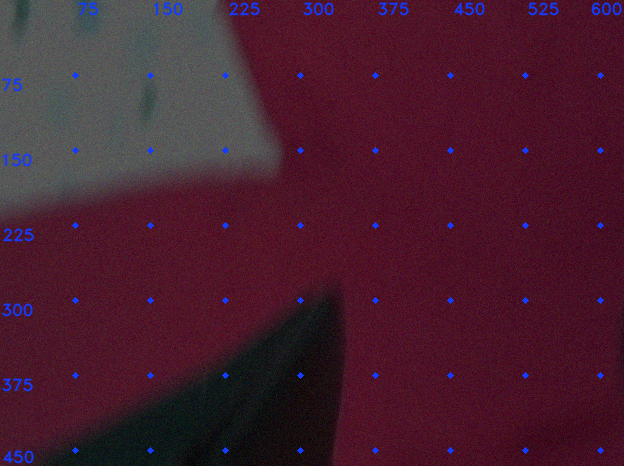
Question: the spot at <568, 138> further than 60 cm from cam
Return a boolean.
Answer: False

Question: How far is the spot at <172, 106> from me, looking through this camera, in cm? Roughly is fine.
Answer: 36 cm.

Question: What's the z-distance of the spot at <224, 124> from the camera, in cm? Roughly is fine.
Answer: 34 cm.

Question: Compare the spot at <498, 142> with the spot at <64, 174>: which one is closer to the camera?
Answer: The spot at <498, 142>.

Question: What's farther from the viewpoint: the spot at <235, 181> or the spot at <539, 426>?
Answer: The spot at <235, 181>.

